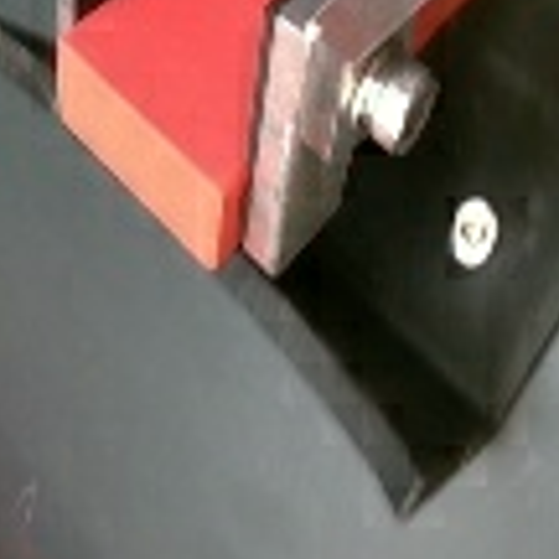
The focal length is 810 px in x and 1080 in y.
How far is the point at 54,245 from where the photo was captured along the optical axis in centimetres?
25.2

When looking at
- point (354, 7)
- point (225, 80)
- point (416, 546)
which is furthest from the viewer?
point (416, 546)

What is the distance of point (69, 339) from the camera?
0.249 metres

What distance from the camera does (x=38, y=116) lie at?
0.837 feet

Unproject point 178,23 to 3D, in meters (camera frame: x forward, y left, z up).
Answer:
(0.155, 0.019, 0.037)

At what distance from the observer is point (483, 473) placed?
20.2cm

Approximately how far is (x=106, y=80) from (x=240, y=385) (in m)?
0.099

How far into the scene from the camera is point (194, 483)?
0.231 m

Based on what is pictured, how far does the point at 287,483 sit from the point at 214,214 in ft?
0.321

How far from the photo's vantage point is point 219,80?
5.88 inches

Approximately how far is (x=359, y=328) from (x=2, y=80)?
0.148 meters

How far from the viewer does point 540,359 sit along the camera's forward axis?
0.197m

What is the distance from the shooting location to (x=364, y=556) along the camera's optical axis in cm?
21.3

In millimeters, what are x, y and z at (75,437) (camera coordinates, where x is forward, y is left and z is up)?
(248, 64, -37)

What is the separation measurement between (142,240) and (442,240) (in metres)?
0.088

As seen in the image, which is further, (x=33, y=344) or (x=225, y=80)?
(x=33, y=344)

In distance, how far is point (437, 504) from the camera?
0.206m

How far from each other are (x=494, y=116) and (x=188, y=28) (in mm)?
77

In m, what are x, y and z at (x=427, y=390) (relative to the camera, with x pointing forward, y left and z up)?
(0.178, -0.030, -0.018)

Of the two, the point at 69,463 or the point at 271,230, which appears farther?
the point at 69,463

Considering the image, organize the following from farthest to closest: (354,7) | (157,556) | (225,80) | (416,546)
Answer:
(157,556), (416,546), (225,80), (354,7)

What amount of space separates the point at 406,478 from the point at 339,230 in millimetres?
81
